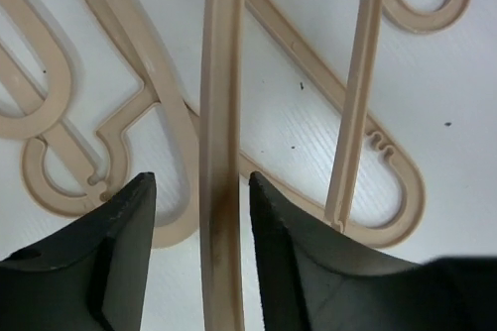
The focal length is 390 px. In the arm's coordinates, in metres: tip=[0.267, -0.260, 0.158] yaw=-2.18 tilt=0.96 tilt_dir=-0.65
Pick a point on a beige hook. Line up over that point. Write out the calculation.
Beige hook: pixel (415, 20)
Spot straight below the gripper: (198, 182)
Error right in the image ≈ 0.177 m
Error up in the image ≈ 0.121 m
Image right, in the arm's axes = (cos(yaw), sin(yaw)) = (cos(-2.18), sin(-2.18)) = (-0.572, -0.820)
Image up, in the arm's axes = (-sin(yaw), cos(yaw)) = (0.820, -0.572)
Move = error right × image right + error up × image up = 0.177 × (-0.572, -0.820) + 0.121 × (0.820, -0.572) = (-0.002, -0.214) m
New position = tip + move = (0.267, -0.260) + (-0.002, -0.214) = (0.265, -0.474) m
Distance to move = √((-0.002)² + (-0.214)²) = 0.214 m
Lined up before moving (within 0.02 m)? 0.214 ≥ 0.02, so no
